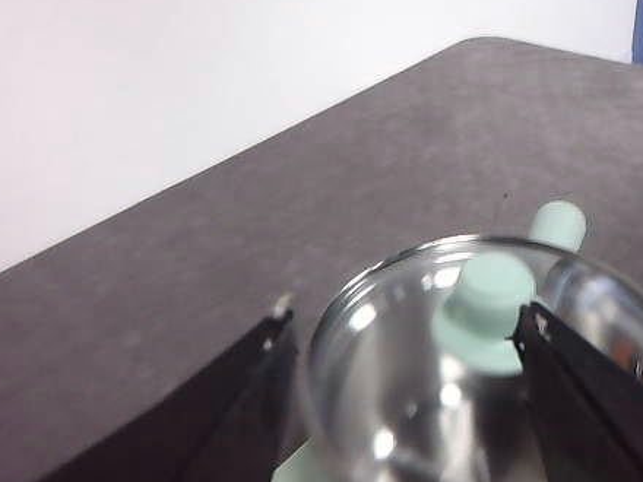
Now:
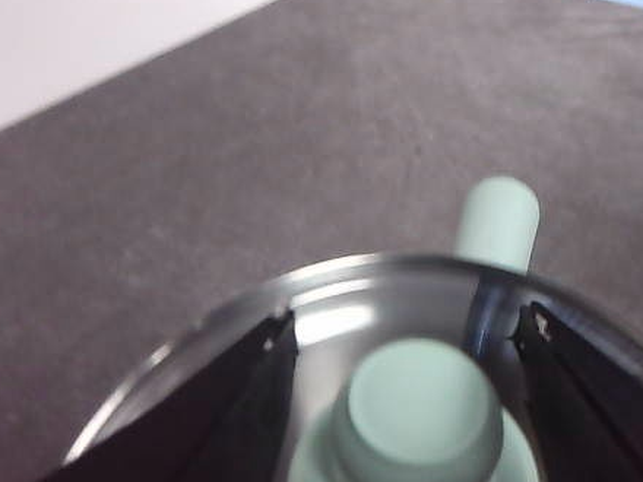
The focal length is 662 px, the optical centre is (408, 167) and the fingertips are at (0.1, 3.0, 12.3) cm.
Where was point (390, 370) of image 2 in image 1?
[487, 262]
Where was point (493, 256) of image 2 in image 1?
[550, 242]
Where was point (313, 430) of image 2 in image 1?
[444, 301]
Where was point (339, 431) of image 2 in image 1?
[460, 291]
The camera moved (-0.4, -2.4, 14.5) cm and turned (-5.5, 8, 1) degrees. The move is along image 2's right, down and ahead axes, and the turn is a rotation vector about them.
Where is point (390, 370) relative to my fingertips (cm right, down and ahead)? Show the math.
In image 1: (487, 262)
Lens distortion: small
Corrected for the turn = (487, 262) rotated by (5.5, -8, -1) degrees = (395, 197)
Shift in y = 197 - 370 = -173 px
Pixels from centre = 197 - 167 = 30 px
Depth = (focal length · move down - pixels from centre · move ahead) / shift = (662 · (-2.4) - 30 · 14.5) / (-173) = (-1588.8 - 435) / (-173) = -2023.8 / (-173) = 11.7 cm
Right of the camera = (x - centre x) · depth / focal length = (390 - 408) · 11.7 / 662 = -0.3 cm
Down from the camera = (y - centre y) · depth / focal length = (370 - 167) · 11.7 / 662 = 3.6 cm
Offset = (right, down, depth) - fingertips = (-0.3, 3.6, 11.7) - (0.1, 3.0, 12.3) = (-0.4, 0.6, -0.6) cm
Between the fingers? yes
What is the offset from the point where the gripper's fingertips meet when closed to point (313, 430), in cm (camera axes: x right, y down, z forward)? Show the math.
In image 1: (444, 301)
Lens distortion: small
Corrected for the turn = (444, 301) rotated by (5.5, -8, -1) degrees = (353, 236)
Shift in y = 236 - 430 = -194 px
Pixels from centre = 236 - 167 = 69 px
Depth = (focal length · move down - pixels from centre · move ahead) / shift = (662 · (-2.4) - 69 · 14.5) / (-194) = (-1588.8 - 1000.5) / (-194) = -2589.3 / (-194) = 13.3 cm
Right of the camera = (x - centre x) · depth / focal length = (313 - 408) · 13.3 / 662 = -1.9 cm
Down from the camera = (y - centre y) · depth / focal length = (430 - 167) · 13.3 / 662 = 5.3 cm
Offset = (right, down, depth) - fingertips = (-1.9, 5.3, 13.3) - (0.1, 3.0, 12.3) = (-2.0, 2.3, 1.0) cm
Between the fingers? no
